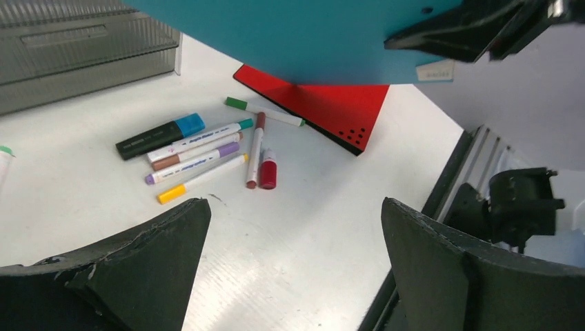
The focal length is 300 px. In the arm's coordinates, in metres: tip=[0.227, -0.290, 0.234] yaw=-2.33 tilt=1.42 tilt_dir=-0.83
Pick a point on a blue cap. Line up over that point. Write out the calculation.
Blue cap: at (192, 124)
Going straight down, the gripper lands at: (215, 279)
Gap right in the picture ≈ -0.057 m
Gap up in the picture ≈ 0.183 m
Picture right, in the arm's axes = (cos(yaw), sin(yaw)) = (cos(-2.33), sin(-2.33)) = (-0.688, -0.725)
Picture up, in the arm's axes = (-sin(yaw), cos(yaw)) = (0.725, -0.688)
Move = gap right × picture right + gap up × picture up = -0.057 × (-0.688, -0.725) + 0.183 × (0.725, -0.688) = (0.172, -0.085) m
New position = tip + move = (0.227, -0.290) + (0.172, -0.085) = (0.399, -0.375) m
Length of the move = √(0.172² + (-0.085)²) = 0.192 m
Lined up already (within 0.02 m)? 0.192 ≥ 0.02, so no
